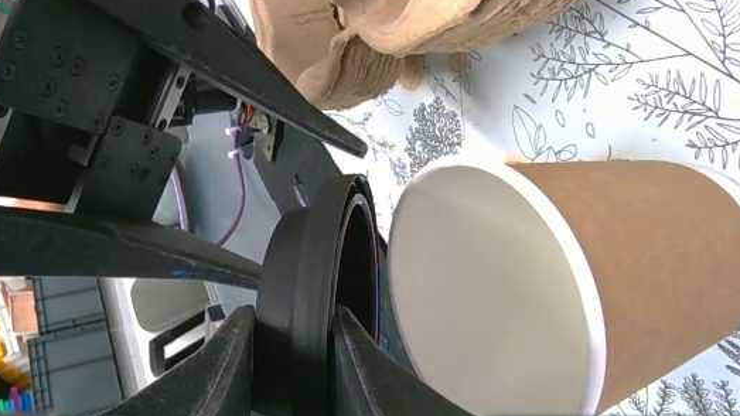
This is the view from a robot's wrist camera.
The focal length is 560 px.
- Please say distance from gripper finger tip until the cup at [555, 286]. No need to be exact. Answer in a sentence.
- From the fingertips, the distance to the cup at [555, 286] comes to 0.12 meters.
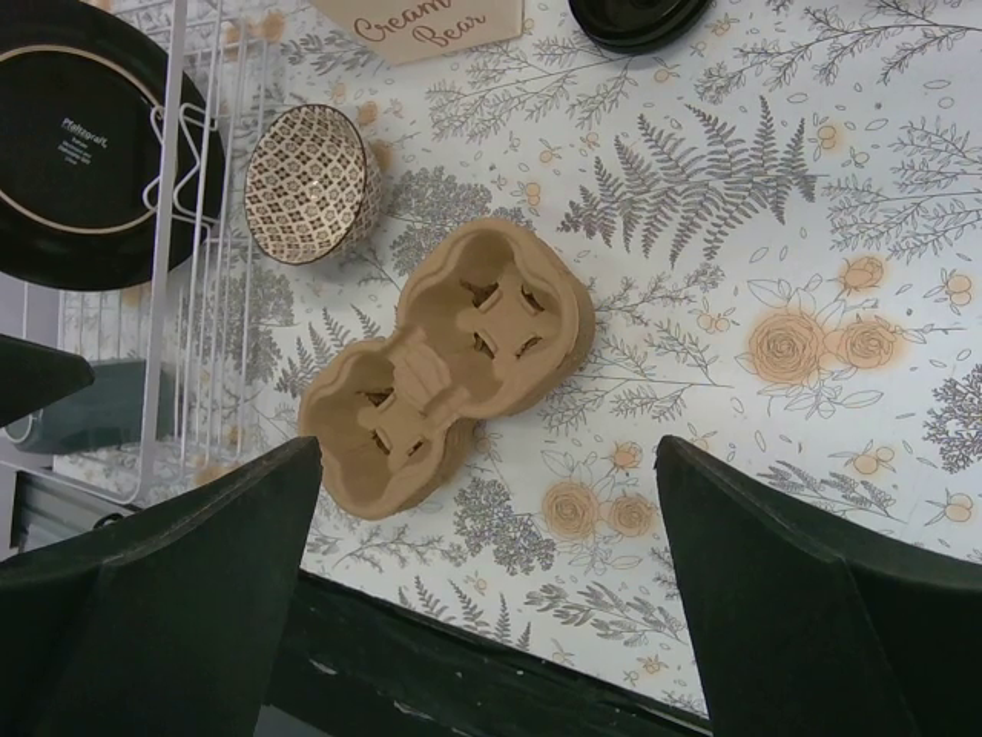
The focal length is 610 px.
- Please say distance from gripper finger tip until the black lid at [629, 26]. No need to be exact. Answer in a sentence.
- From the fingertips, the distance to the black lid at [629, 26] comes to 0.34 meters.
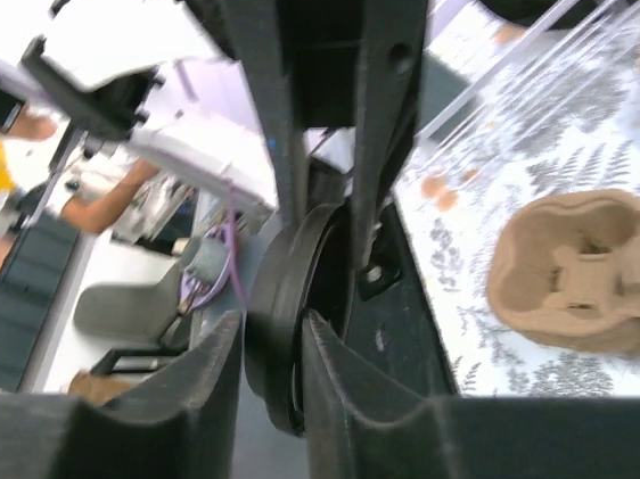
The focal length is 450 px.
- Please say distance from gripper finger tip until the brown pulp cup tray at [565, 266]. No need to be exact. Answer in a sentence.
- From the fingertips, the distance to the brown pulp cup tray at [565, 266] comes to 0.30 meters.
